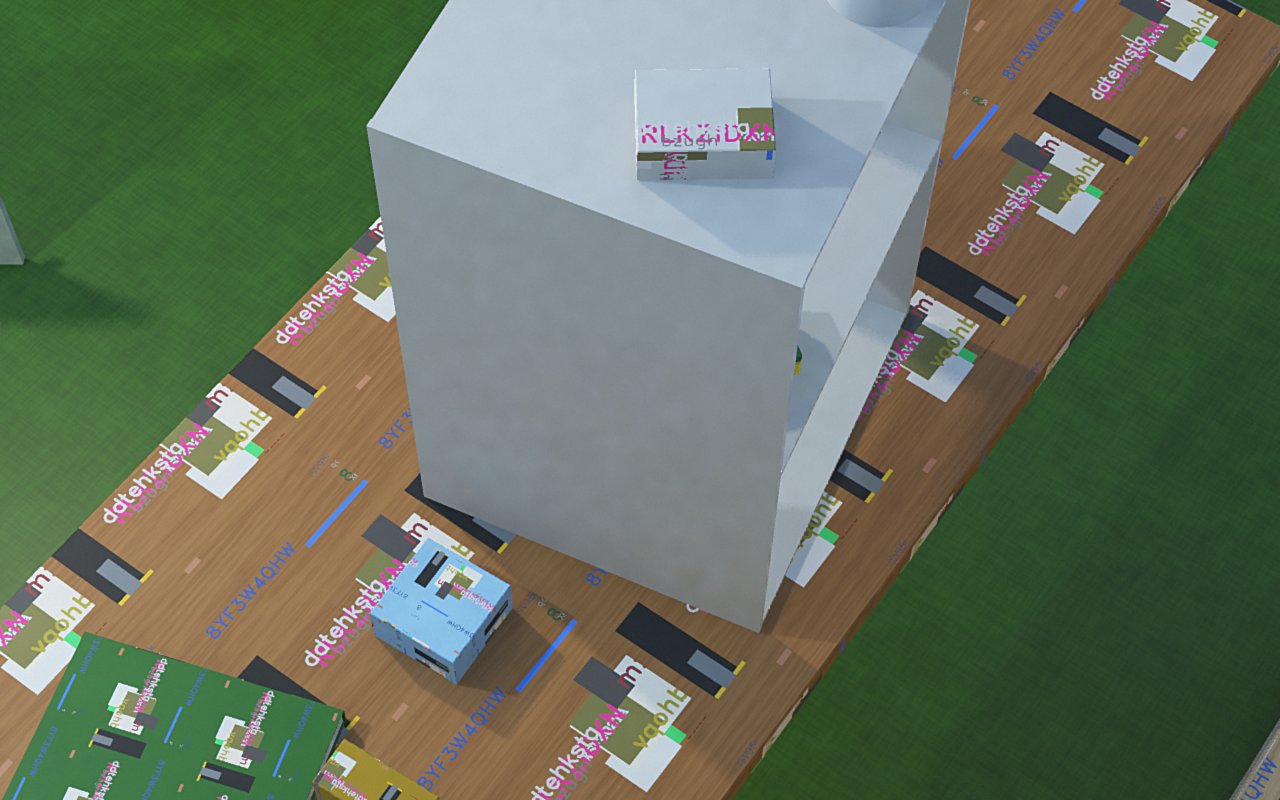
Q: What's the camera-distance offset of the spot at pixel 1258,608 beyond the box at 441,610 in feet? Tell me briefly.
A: Just about 3.3 ft.
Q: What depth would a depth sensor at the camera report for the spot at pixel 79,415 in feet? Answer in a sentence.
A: The camera is 9.9 ft from the spot at pixel 79,415.
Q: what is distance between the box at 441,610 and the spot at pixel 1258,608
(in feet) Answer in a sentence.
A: The distance is about 4.6 ft.
